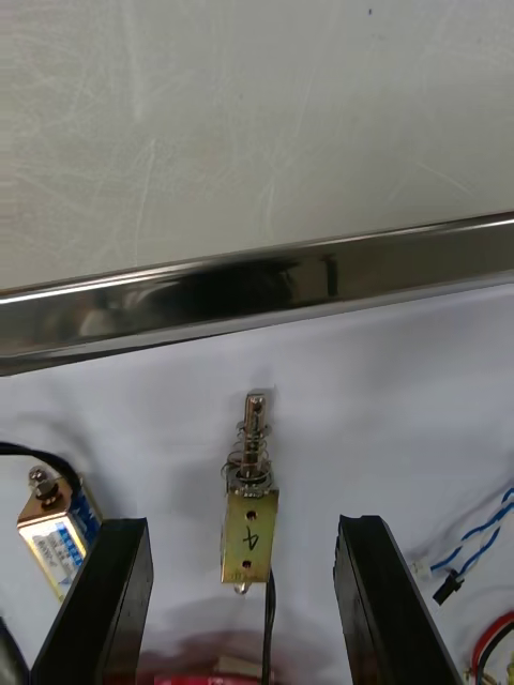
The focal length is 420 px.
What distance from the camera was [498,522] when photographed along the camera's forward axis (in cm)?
13.9

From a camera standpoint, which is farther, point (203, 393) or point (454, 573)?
point (454, 573)

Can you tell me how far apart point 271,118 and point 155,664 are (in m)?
0.18

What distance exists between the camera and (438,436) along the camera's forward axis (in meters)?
0.13

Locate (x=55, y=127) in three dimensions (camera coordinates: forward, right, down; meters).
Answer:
(0.094, -0.043, -0.046)

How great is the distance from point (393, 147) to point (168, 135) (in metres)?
0.05

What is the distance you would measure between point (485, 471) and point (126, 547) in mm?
109

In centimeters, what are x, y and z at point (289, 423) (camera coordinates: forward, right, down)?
(12.0, 1.2, 2.6)

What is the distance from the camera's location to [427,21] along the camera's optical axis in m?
0.09

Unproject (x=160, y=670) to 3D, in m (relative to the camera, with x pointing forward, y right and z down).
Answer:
(0.148, -0.031, 0.120)

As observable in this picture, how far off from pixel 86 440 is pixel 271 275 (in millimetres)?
75

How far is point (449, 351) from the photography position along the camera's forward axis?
11.7 centimetres

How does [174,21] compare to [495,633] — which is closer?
[174,21]

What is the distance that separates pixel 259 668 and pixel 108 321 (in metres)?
0.14

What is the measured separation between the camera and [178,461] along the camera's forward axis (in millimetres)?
121

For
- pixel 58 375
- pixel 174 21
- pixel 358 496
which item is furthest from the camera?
pixel 358 496

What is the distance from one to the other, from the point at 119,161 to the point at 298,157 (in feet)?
0.14

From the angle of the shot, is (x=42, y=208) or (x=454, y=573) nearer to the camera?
(x=42, y=208)

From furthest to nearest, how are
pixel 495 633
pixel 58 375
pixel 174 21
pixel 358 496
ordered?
pixel 495 633
pixel 358 496
pixel 58 375
pixel 174 21

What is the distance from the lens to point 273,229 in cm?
10.5

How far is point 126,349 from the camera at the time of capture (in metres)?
0.11

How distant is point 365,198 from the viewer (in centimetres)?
10.4

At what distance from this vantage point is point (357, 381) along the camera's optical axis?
11.8 centimetres
